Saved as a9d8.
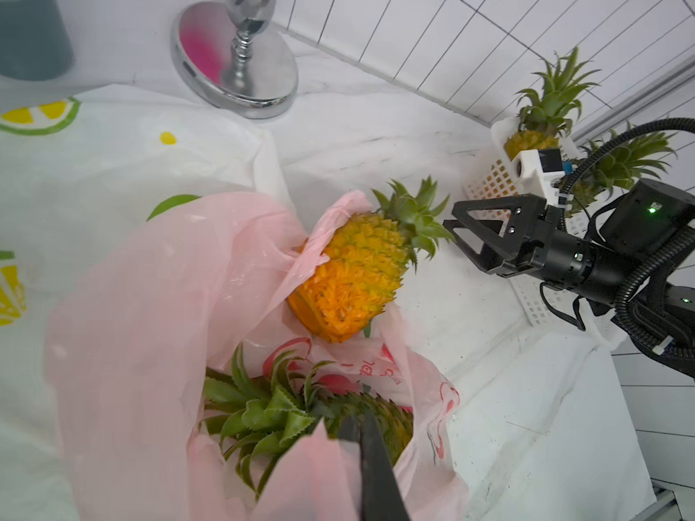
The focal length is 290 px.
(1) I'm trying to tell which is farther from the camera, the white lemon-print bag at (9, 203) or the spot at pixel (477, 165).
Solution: The spot at pixel (477, 165)
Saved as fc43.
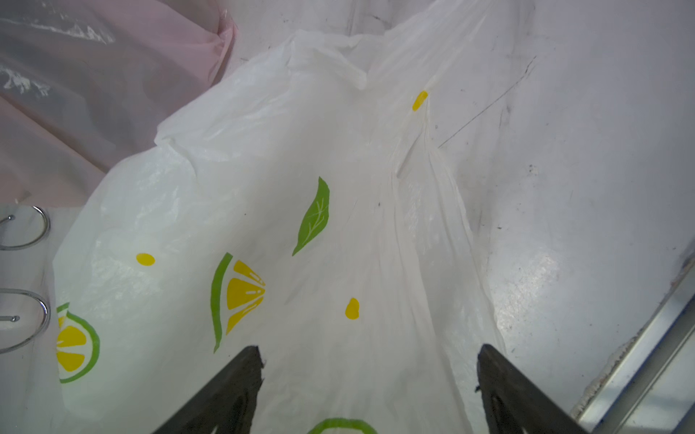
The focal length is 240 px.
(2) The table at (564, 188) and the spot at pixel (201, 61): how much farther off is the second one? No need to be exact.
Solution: Approximately 6 cm
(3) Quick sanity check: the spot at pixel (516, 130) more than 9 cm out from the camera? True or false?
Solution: True
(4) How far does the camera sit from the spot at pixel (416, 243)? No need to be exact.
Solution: Approximately 18 cm
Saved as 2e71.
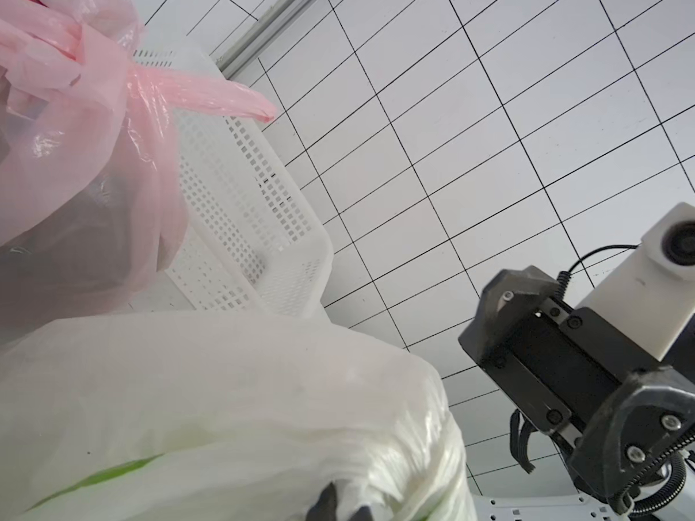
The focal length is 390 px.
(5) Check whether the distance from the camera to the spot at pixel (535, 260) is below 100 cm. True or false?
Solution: True
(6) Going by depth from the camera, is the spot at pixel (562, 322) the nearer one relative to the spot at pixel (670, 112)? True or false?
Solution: True
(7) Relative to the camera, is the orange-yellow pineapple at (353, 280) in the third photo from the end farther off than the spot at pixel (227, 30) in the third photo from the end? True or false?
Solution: False
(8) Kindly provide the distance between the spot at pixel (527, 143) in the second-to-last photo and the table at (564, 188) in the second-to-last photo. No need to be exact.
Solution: Approximately 4 cm
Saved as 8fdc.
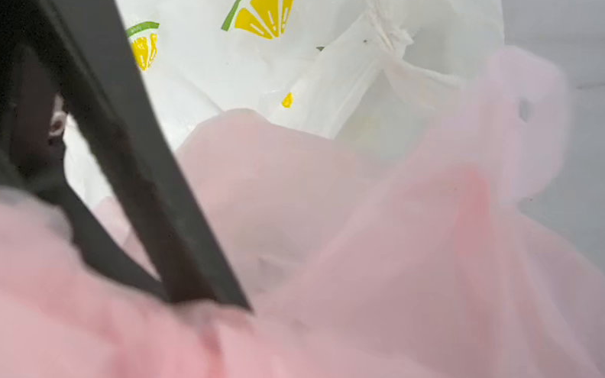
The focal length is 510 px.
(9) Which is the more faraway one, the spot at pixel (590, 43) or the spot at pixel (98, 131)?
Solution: The spot at pixel (590, 43)
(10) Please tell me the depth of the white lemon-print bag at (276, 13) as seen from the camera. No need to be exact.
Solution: Approximately 44 cm
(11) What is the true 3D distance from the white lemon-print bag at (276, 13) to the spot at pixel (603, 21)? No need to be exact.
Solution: Approximately 21 cm
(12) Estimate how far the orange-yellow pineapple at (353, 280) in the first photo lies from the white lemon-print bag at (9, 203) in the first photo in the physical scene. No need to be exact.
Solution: Approximately 28 cm
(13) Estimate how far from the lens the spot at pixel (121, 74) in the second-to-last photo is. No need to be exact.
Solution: Approximately 21 cm
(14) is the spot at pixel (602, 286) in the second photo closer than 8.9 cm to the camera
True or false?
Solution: False
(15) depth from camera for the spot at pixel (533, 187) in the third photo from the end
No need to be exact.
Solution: Approximately 17 cm
